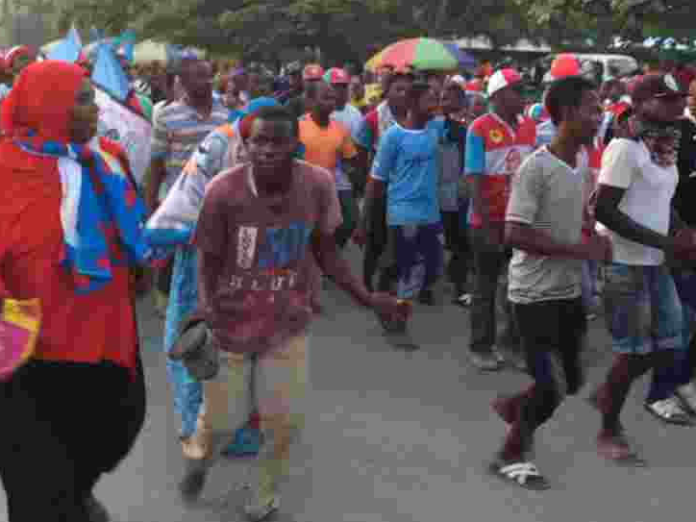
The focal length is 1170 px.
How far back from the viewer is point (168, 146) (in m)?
6.69

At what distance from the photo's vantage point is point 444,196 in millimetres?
8662

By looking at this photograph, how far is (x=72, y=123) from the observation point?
359 centimetres

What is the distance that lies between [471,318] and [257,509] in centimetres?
303

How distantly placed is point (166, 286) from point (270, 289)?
212cm

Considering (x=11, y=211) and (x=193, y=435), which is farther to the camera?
(x=193, y=435)

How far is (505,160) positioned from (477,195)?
28 centimetres

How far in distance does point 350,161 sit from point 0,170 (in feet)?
19.9

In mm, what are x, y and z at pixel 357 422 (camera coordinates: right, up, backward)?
(47, -823, -5977)

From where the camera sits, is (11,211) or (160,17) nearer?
(11,211)

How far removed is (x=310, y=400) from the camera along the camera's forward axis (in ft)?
20.9

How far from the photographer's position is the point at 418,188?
25.6 feet

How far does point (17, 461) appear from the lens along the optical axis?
341 cm

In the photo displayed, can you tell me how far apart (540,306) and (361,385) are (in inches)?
80.7

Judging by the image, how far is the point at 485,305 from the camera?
7086 millimetres

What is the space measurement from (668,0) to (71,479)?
37.0 feet

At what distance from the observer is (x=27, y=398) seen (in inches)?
136

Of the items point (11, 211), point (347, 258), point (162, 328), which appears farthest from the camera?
point (347, 258)

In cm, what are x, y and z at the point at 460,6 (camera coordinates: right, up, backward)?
(262, 591, -2720)

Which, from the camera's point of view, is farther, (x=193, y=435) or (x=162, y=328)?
(x=162, y=328)

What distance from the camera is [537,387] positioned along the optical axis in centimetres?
488

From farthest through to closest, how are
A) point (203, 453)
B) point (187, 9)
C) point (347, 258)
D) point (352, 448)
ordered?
point (187, 9), point (347, 258), point (352, 448), point (203, 453)

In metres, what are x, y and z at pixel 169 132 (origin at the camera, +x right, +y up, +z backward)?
(-1.01, 0.73, -6.69)
